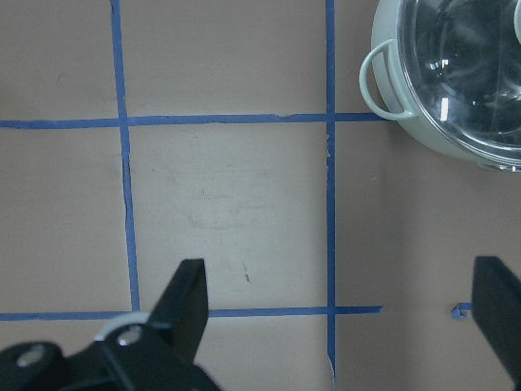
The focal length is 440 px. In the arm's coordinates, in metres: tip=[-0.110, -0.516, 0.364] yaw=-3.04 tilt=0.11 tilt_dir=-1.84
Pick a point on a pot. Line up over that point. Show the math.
Pot: pixel (485, 58)
Spot straight below the gripper: (311, 161)
Error right in the picture ≈ 0.178 m
Error up in the picture ≈ 0.110 m
Picture right, in the arm's axes = (cos(yaw), sin(yaw)) = (cos(-3.04), sin(-3.04)) = (-0.995, -0.101)
Picture up, in the arm's axes = (-sin(yaw), cos(yaw)) = (0.101, -0.995)
Move = error right × picture right + error up × picture up = 0.178 × (-0.995, -0.101) + 0.110 × (0.101, -0.995) = (-0.166, -0.127) m
New position = tip + move = (-0.110, -0.516) + (-0.166, -0.127) = (-0.276, -0.643) m
Length of the move = √((-0.166)² + (-0.127)²) = 0.209 m
Lined up before the move (within 0.02 m)? 0.209 ≥ 0.02, so no
